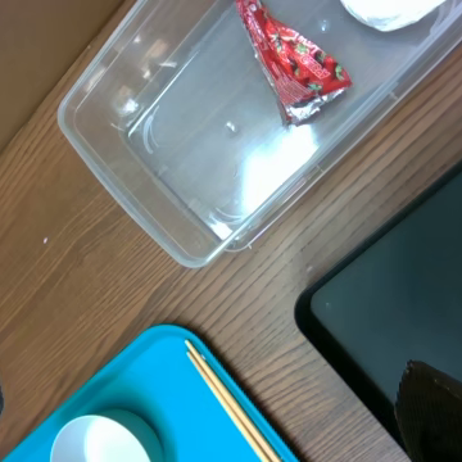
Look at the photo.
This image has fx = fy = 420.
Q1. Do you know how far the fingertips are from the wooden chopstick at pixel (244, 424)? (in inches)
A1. Looks like 13.6 inches.

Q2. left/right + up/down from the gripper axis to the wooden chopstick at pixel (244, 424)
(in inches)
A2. The gripper should go 1.8 inches to the right and 10.5 inches down.

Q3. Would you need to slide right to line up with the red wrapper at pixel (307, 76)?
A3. Yes

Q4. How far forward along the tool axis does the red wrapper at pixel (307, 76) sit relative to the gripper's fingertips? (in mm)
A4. Around 312 millimetres to go.

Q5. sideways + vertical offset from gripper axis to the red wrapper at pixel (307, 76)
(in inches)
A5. The in-plane displacement from the gripper axis to the red wrapper at pixel (307, 76) amounts to 3.7 inches to the right and 1.7 inches up.

